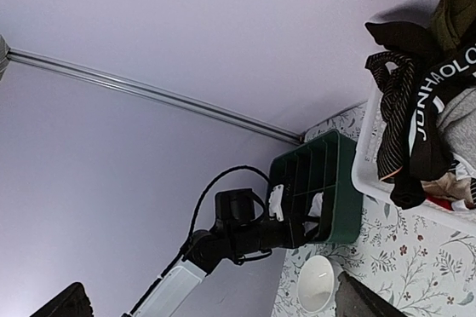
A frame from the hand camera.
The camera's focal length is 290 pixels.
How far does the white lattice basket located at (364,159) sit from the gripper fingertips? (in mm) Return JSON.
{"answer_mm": 424}
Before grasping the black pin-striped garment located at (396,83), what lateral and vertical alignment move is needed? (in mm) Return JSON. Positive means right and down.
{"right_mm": 248, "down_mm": -32}
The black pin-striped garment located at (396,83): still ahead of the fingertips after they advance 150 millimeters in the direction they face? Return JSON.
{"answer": true}
